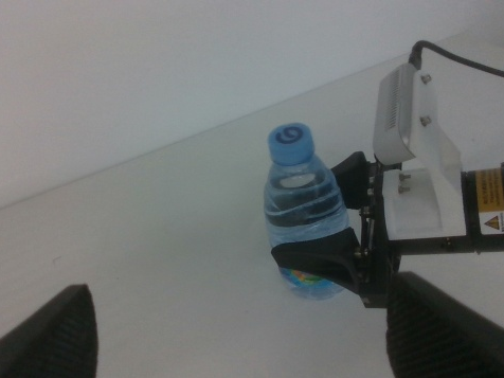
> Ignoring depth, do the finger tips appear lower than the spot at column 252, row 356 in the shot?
no
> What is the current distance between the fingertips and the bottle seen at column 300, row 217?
about 233 millimeters
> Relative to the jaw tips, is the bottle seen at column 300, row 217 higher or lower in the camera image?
higher
